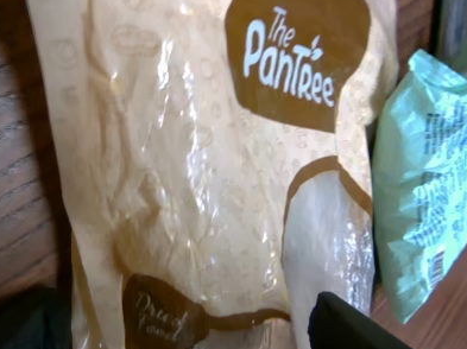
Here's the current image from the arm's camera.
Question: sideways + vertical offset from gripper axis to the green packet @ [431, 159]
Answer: It needs 3.9 inches to the right and 0.4 inches up.

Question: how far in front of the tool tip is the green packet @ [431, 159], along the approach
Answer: 2.6 inches along the approach axis.

